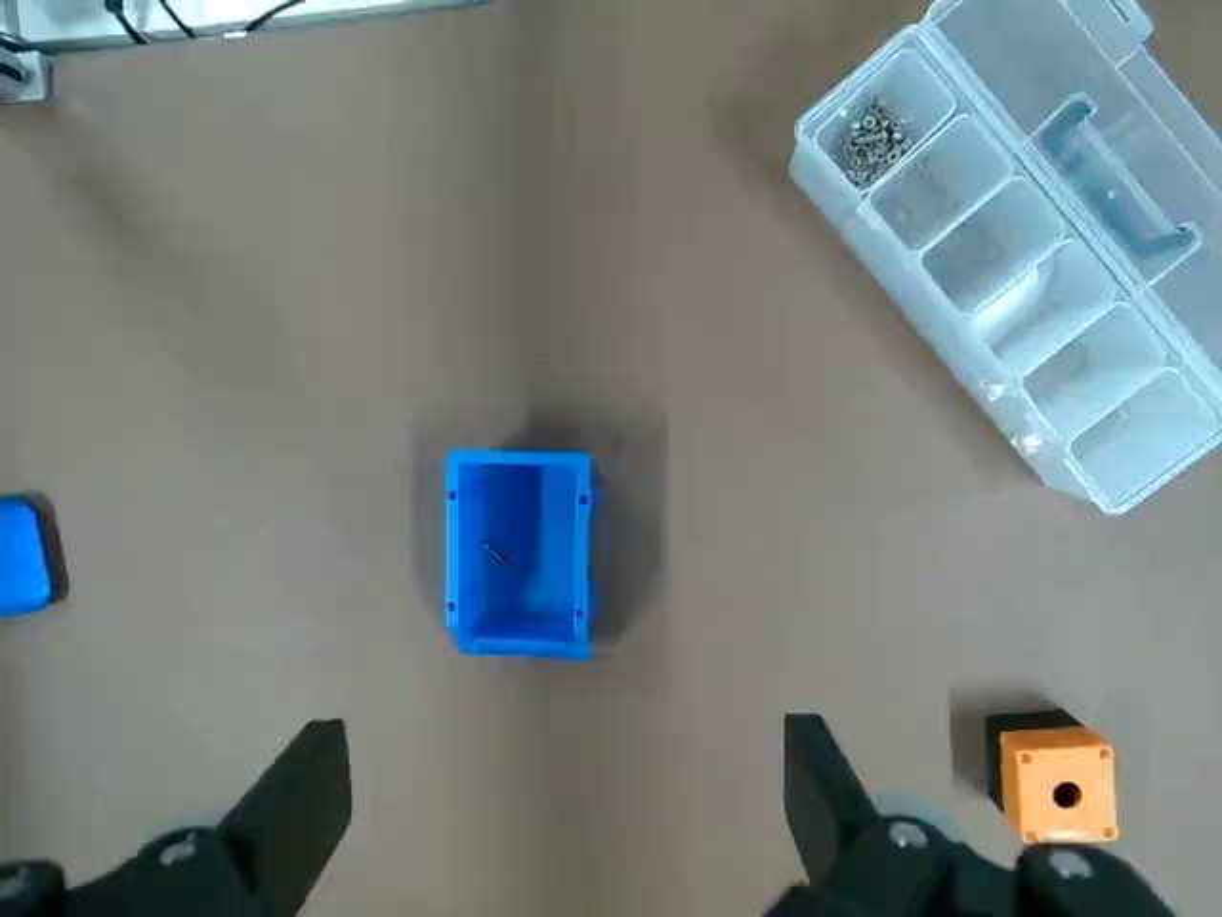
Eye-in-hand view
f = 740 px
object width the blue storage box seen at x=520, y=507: 11.1 cm.
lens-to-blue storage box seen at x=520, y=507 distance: 64.5 cm.
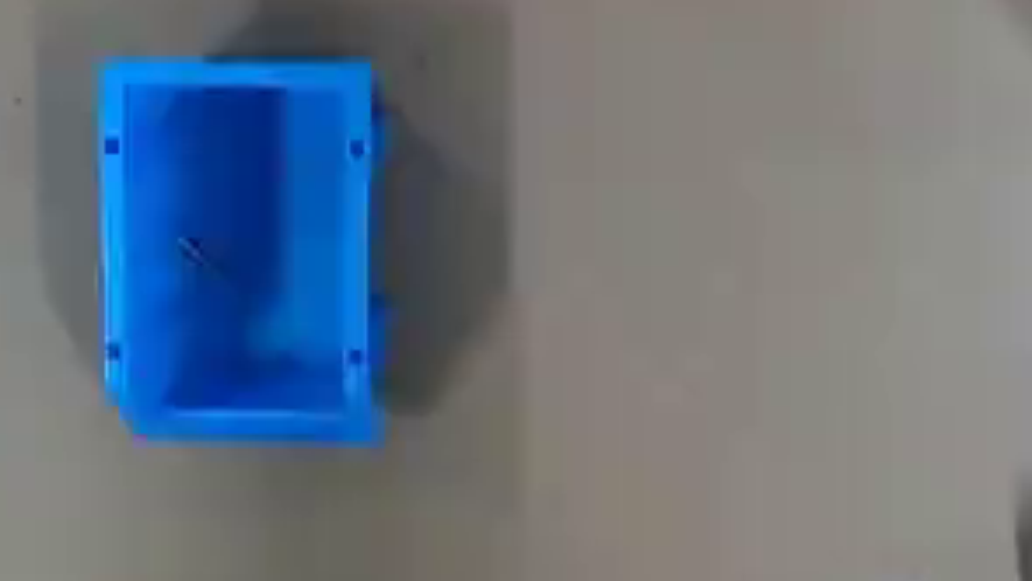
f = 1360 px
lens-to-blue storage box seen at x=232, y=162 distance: 63.9 cm.
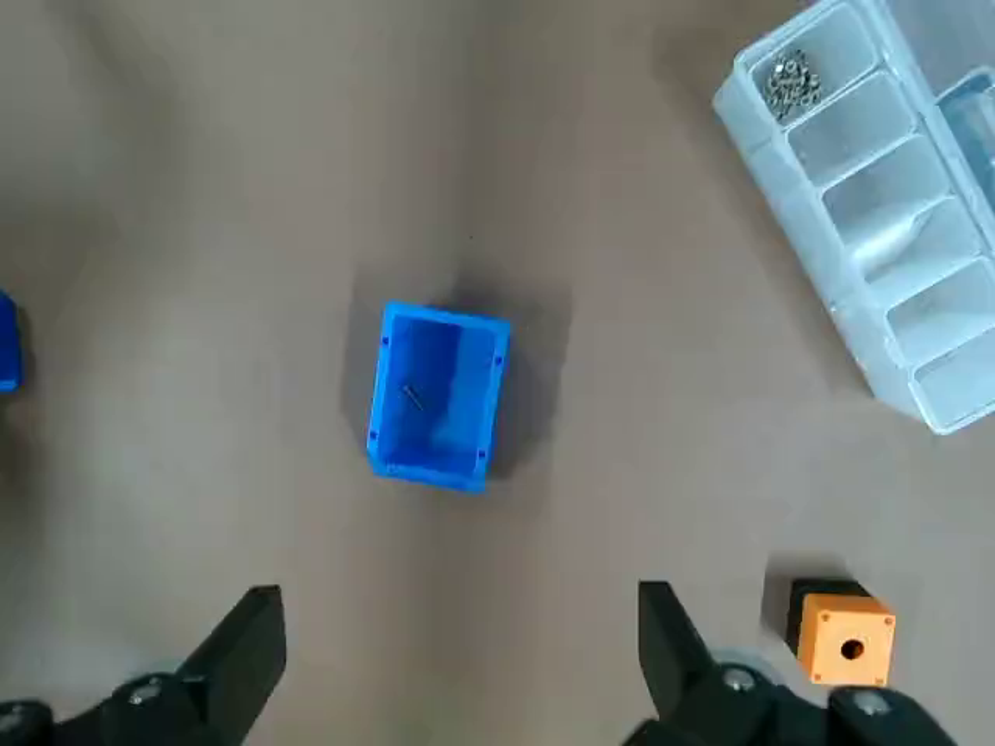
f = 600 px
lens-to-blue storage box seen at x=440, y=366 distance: 61.5 cm.
